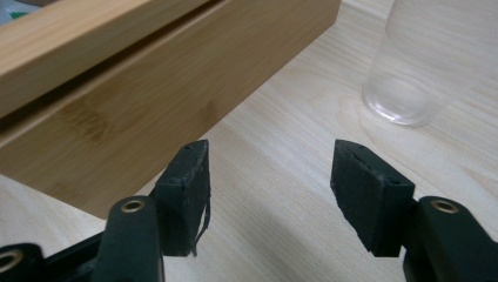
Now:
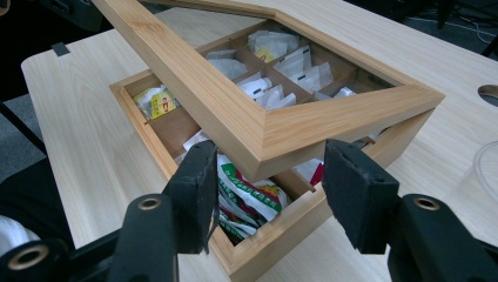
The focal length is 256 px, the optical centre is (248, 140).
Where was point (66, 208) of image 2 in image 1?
out of view
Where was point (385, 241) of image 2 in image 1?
on the gripper
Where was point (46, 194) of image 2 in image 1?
out of view
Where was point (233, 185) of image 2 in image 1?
hidden
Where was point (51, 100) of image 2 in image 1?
out of view
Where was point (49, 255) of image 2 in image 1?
on the gripper
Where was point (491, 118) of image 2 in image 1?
out of view
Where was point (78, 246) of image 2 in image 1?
out of view
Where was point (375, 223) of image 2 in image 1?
on the gripper
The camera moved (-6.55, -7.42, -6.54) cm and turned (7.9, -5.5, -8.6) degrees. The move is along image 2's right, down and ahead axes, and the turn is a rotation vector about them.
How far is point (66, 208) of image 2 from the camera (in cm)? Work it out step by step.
In image 1: out of view, so can't triangulate
Depth ≈ 26.2 cm
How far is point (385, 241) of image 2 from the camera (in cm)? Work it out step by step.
In image 1: it moves with the camera, so can't triangulate
Depth ≈ 7.1 cm
